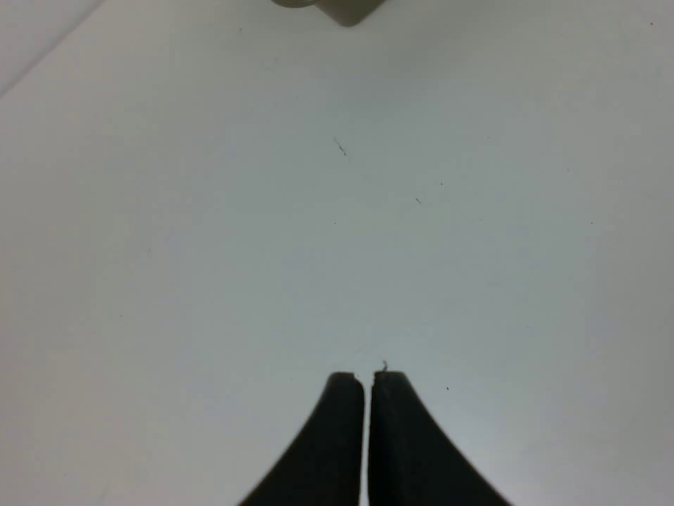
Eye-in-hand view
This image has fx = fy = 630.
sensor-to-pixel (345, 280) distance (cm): 42.4
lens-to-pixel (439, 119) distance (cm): 42.7
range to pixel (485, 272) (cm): 39.4
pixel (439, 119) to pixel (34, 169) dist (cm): 33.7
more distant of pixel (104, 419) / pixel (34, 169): pixel (34, 169)
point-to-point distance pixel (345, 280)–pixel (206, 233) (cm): 11.5
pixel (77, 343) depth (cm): 48.4
